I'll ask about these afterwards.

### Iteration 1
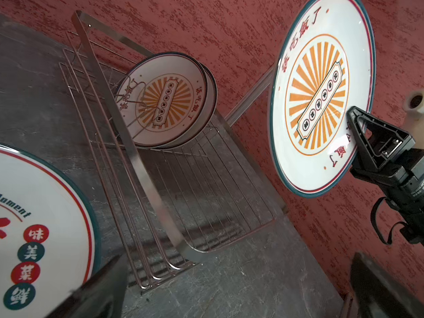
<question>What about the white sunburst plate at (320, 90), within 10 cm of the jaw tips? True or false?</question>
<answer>false</answer>
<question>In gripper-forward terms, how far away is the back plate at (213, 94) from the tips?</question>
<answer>around 33.5 cm</answer>

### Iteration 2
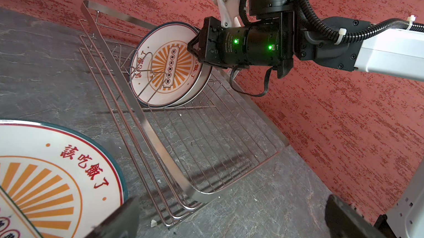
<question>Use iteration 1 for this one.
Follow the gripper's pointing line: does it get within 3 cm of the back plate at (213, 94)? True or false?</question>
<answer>false</answer>

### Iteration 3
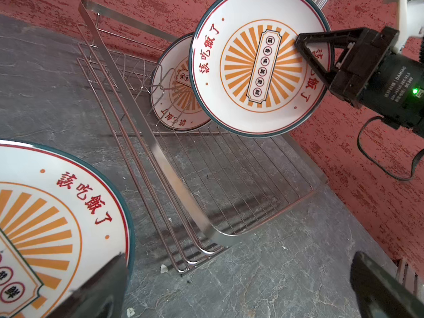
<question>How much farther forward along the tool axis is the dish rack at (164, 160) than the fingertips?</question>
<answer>around 11.6 cm</answer>

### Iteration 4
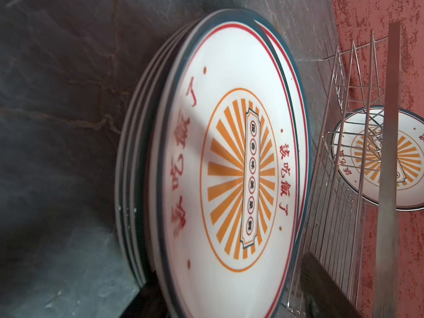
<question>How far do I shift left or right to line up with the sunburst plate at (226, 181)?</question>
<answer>left: 0.7 cm</answer>
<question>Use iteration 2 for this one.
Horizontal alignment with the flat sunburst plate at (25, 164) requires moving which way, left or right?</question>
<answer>left</answer>
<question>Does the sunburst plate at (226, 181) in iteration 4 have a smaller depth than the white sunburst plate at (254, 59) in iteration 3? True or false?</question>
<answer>true</answer>
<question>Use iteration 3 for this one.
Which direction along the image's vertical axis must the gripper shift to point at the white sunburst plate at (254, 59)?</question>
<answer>up</answer>
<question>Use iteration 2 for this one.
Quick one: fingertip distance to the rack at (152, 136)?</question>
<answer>around 14.8 cm</answer>
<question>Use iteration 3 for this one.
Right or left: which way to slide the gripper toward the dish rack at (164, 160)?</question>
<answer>left</answer>
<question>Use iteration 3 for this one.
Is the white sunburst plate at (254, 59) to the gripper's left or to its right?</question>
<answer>right</answer>
